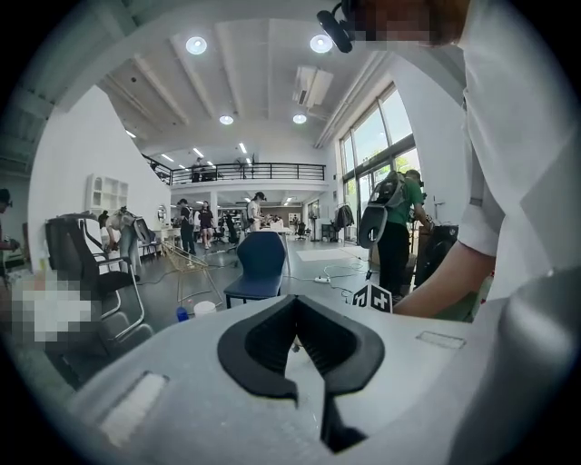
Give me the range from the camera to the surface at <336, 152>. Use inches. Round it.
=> around 195 inches
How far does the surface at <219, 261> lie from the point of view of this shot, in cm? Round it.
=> around 294 centimeters
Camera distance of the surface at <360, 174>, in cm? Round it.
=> around 416 centimeters
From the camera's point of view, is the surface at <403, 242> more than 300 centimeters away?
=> no
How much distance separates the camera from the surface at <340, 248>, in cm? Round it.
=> around 414 centimeters
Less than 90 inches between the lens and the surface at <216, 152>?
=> no
